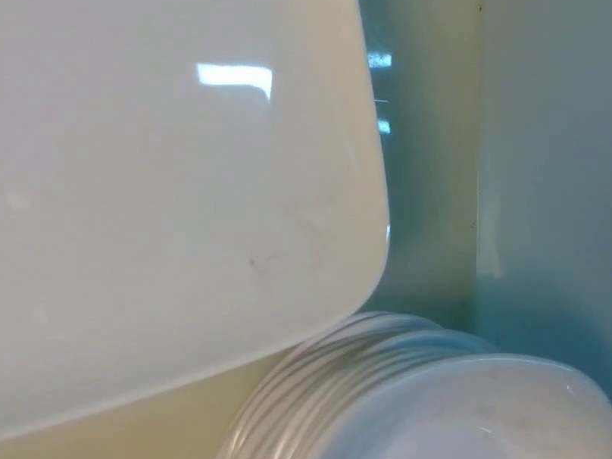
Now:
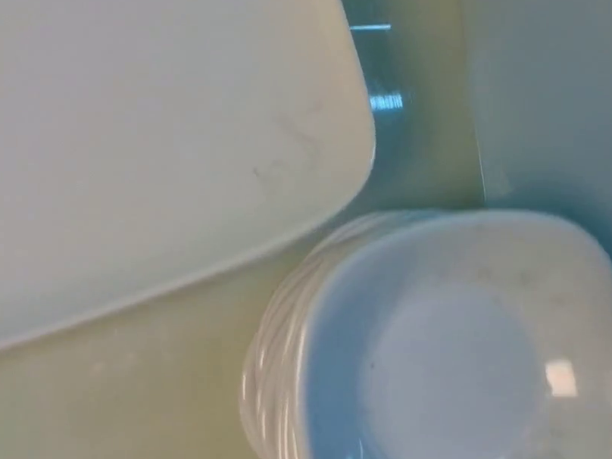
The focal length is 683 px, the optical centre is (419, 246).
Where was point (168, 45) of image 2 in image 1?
[176, 107]
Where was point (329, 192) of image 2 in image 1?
[329, 293]
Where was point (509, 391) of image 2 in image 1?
out of view
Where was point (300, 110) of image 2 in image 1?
[311, 200]
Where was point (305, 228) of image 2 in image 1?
[296, 333]
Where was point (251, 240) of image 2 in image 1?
[234, 338]
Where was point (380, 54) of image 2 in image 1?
[399, 127]
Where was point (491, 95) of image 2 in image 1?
[506, 188]
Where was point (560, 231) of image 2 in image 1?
[572, 384]
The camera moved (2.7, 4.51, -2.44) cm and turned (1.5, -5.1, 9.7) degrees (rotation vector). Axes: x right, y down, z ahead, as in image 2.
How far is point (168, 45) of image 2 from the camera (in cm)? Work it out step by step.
In image 1: (176, 107)
Lens distortion: small
With the camera's turn undone = (176, 107) rotated by (-1.5, 5.1, -9.7) degrees = (226, 166)
Shift in y = 166 - 45 = 121 px
Pixels from centre = 166 - 246 = -80 px
Depth = (focal length * move down - pixels from centre * move ahead) / shift = (683 * 4.51 - (-80) * (-2.44)) / 121 = (3080.33 - 195.2) / 121 = 2885.13 / 121 = 23.8 cm
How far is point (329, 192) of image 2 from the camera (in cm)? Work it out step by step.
In image 1: (329, 293)
Lens distortion: small
With the camera's turn undone = (329, 293) rotated by (-1.5, 5.1, -9.7) degrees = (401, 320)
Shift in y = 320 - 192 = 128 px
Pixels from centre = 320 - 246 = 74 px
Depth = (focal length * move down - pixels from centre * move ahead) / shift = (683 * 4.51 - 74 * (-2.44)) / 128 = (3080.33 - (-180.56)) / 128 = 3260.89 / 128 = 25.5 cm
